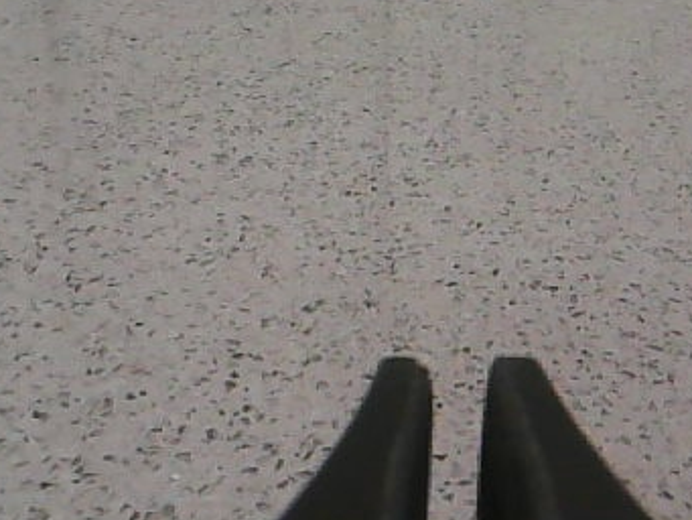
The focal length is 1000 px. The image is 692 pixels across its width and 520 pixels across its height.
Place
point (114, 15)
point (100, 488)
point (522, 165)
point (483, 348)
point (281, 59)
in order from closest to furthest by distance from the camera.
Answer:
point (100, 488), point (483, 348), point (522, 165), point (281, 59), point (114, 15)

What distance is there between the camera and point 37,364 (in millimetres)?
228

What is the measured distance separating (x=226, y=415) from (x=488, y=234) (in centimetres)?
9.1

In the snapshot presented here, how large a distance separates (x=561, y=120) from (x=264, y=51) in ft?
0.37

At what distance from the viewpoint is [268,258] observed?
0.26 m

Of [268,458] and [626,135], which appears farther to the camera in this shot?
[626,135]

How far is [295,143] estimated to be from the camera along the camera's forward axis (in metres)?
0.31

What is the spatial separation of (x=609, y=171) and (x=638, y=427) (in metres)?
0.11

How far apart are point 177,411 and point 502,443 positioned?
0.13 m

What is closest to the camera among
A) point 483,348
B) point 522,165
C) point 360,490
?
point 360,490

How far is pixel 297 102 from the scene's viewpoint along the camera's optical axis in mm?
333

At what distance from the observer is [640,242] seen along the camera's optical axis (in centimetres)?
26.6

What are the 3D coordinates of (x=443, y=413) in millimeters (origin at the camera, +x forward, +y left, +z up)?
(215, -21, -32)

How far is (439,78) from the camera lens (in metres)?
0.35

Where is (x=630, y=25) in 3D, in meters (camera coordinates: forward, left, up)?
(0.396, -0.117, 0.096)

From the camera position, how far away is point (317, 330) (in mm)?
236

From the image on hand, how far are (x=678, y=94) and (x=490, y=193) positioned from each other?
103 mm

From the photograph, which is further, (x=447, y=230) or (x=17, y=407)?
(x=447, y=230)

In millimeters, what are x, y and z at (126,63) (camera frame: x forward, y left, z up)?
(354, 76, 68)

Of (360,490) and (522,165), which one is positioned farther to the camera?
(522,165)

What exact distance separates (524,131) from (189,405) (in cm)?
15.2

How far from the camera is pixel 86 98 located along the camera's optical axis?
0.33 metres

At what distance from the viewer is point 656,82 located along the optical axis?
0.35 metres
